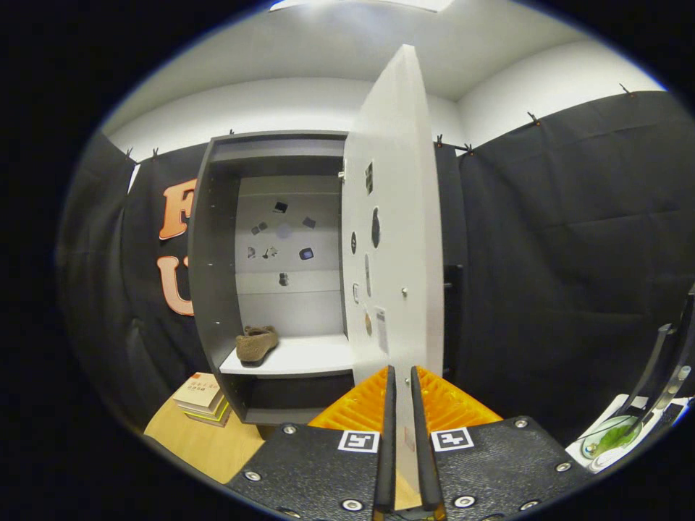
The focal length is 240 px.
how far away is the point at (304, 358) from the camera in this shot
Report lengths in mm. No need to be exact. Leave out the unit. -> 546
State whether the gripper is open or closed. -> The gripper looks nearly closed, with only a narrow gap between its fingers.
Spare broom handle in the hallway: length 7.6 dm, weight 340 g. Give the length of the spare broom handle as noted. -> 7.6 dm
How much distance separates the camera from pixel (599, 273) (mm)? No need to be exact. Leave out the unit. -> 451
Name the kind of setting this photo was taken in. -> An indoor room hung with black cloth
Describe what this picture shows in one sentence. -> A gripper with orange parts is in front of a grey cabinet with its white door open and a brown shoe on a shelf inside, in a space hung with black cloth.
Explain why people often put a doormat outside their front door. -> A doormat lets people wipe dirt and water off their shoes before going inside.
